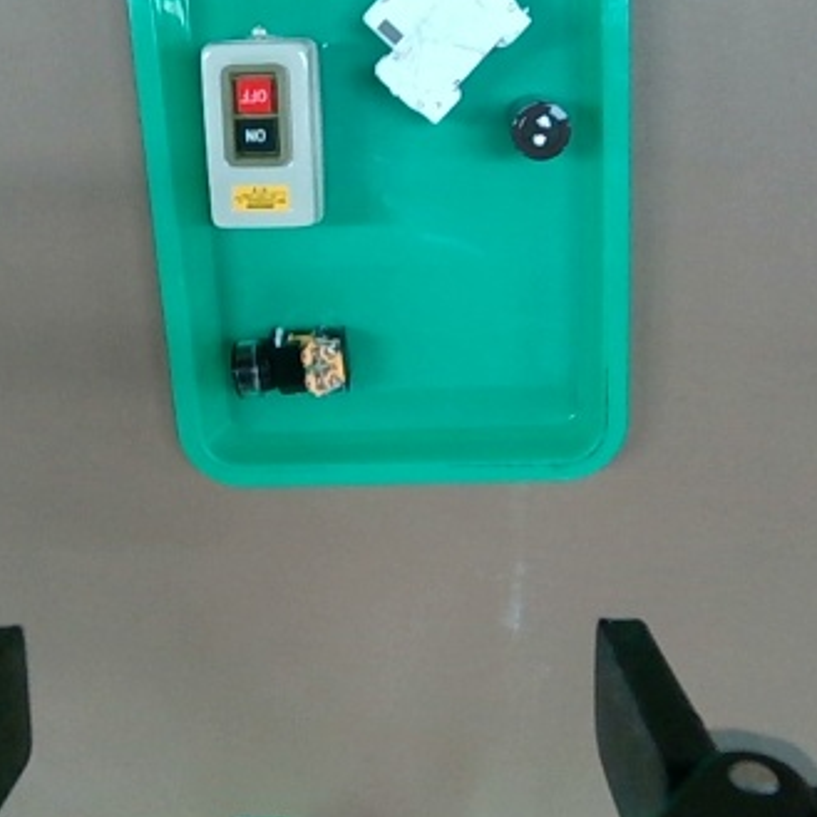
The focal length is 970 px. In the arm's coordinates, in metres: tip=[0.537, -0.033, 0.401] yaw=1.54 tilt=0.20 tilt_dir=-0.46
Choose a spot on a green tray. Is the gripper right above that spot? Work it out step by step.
Green tray: pixel (465, 259)
Going straight down, the gripper lands at: (418, 196)
Gap right in the image ≈ 0.027 m
Gap up in the image ≈ -0.037 m
Image right, in the arm's axes = (cos(yaw), sin(yaw)) = (cos(1.54), sin(1.54)) = (0.031, 1.000)
Image up, in the arm's axes = (-sin(yaw), cos(yaw)) = (-1.000, 0.031)
Move = gap right × image right + gap up × image up = 0.027 × (0.031, 1.000) + (-0.037) × (-1.000, 0.031) = (0.038, 0.026) m
Target = tip + move = (0.537, -0.033) + (0.038, 0.026) = (0.575, -0.007) m
Length of the move = √(0.038² + 0.026²) = 0.046 m
Lined up (within 0.02 m)? 0.046 ≥ 0.02, so no
